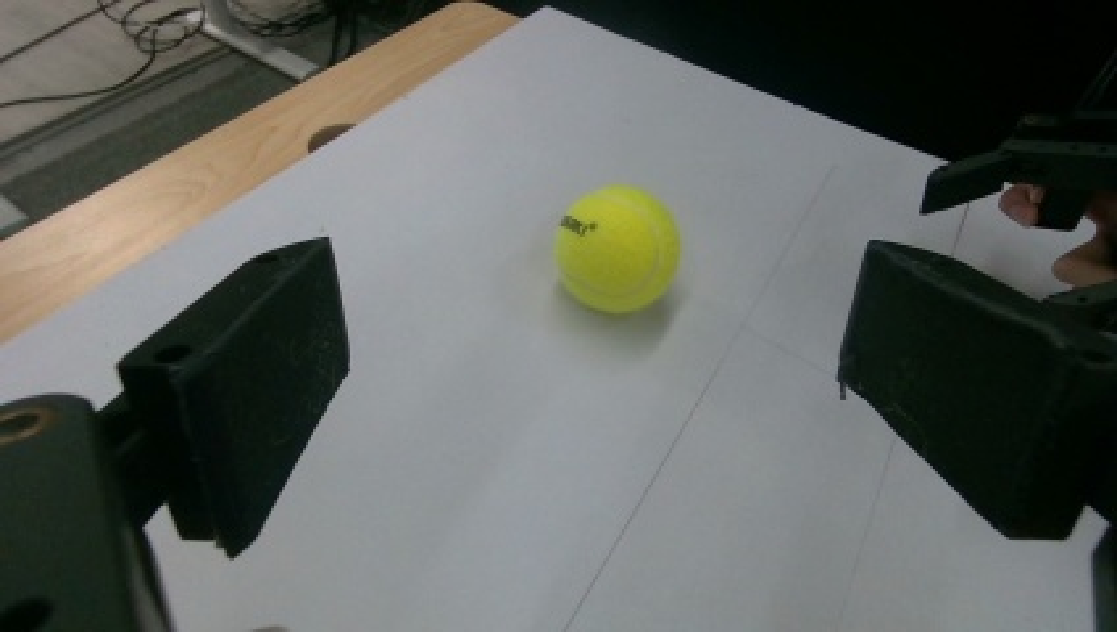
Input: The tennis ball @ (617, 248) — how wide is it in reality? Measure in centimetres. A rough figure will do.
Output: ~6 cm
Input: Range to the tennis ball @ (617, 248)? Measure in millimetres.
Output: ~277 mm
